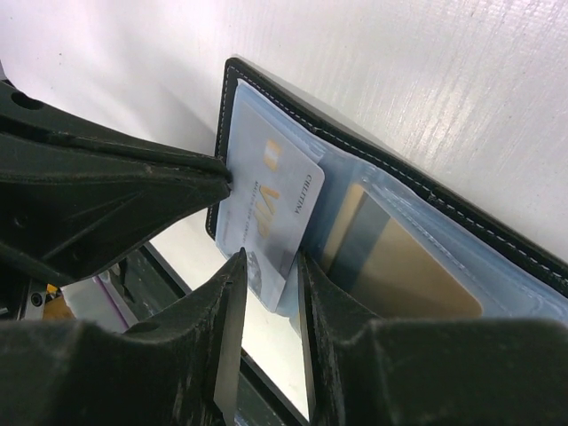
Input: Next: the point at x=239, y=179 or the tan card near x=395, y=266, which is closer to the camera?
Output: The tan card near x=395, y=266
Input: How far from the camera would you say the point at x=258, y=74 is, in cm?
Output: 13.9cm
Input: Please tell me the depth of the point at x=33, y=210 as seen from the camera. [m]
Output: 0.130m
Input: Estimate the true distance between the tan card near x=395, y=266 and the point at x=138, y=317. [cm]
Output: 37.5cm
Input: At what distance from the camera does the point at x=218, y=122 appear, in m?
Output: 0.167m
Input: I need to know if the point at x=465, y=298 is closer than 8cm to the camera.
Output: No
